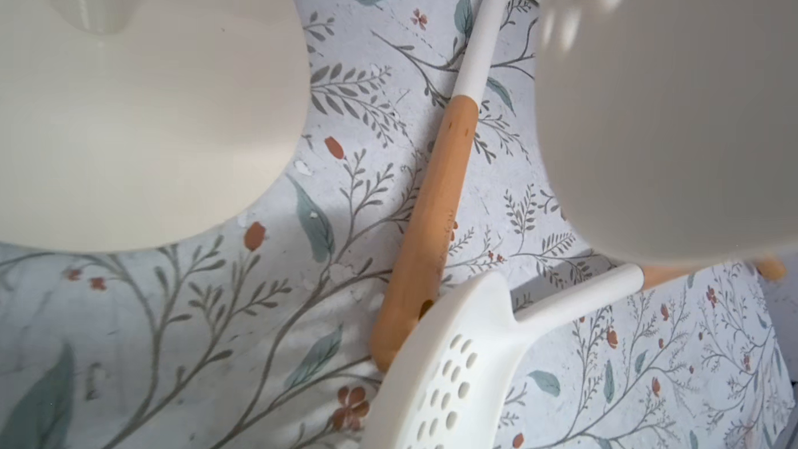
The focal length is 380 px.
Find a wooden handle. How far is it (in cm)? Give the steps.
Location: (423, 255)
Edge pixels: (407, 228), (450, 242)
Apparent span = √((450 − 407)² + (242 − 228)²) = 45 px
Actual span ≈ 1.8 cm
Depth = focal length × actual span ÷ apparent span = 380 × 1.8 ÷ 45 = 15.2 cm
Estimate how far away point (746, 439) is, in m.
0.316
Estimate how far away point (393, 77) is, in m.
0.176
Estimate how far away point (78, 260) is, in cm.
10.4
